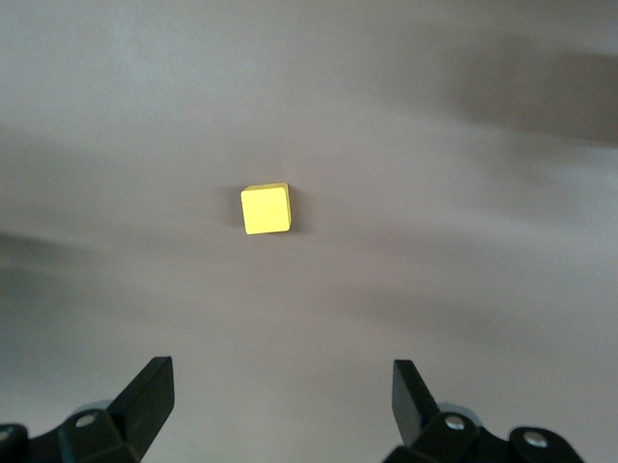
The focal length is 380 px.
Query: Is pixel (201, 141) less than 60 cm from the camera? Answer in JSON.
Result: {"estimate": true}
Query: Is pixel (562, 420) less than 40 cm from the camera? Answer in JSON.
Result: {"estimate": false}
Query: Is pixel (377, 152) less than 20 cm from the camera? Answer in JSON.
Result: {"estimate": false}
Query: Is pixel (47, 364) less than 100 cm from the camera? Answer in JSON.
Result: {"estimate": true}
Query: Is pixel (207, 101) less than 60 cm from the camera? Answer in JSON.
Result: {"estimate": true}
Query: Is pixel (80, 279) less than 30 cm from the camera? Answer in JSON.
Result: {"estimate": false}
